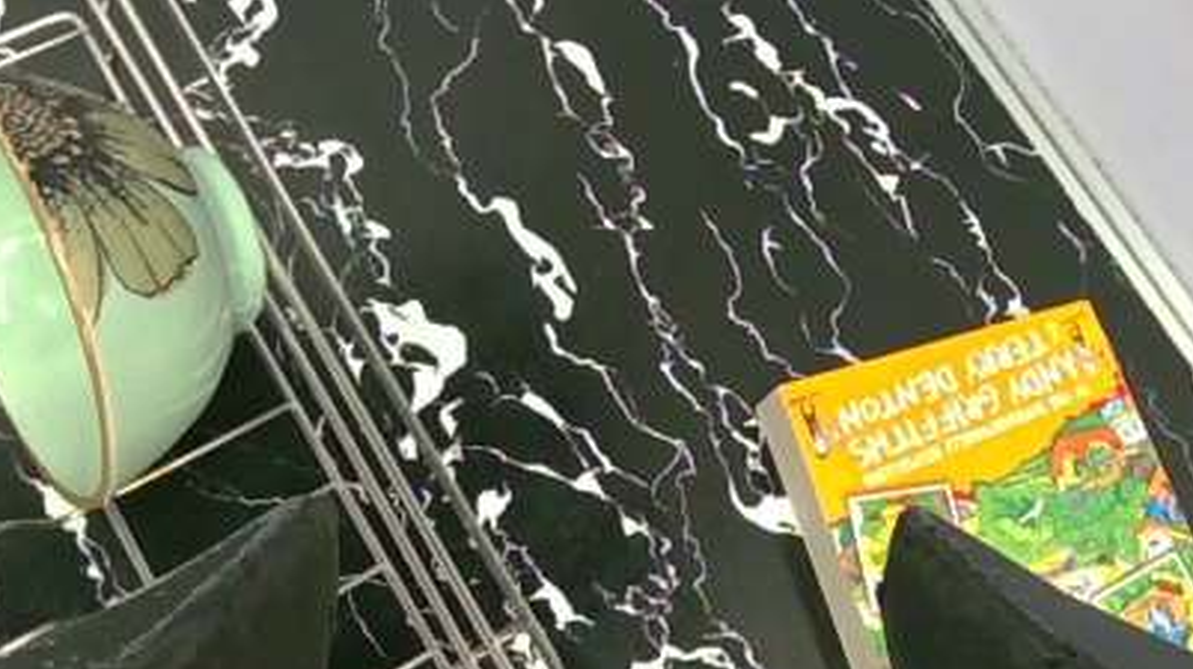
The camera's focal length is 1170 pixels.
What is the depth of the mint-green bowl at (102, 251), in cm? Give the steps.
True size ≈ 9.5 cm
Edges: (15, 73), (184, 431)
Apparent size = sqrt((184 - 15)^2 + (431 - 73)^2) = 396 px
Distance = focal length * true size / apparent size = 1170 * 9.5 / 396 = 28.1 cm
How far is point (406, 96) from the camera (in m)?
0.435
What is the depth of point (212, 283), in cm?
29.7
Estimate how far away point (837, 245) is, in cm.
44.6
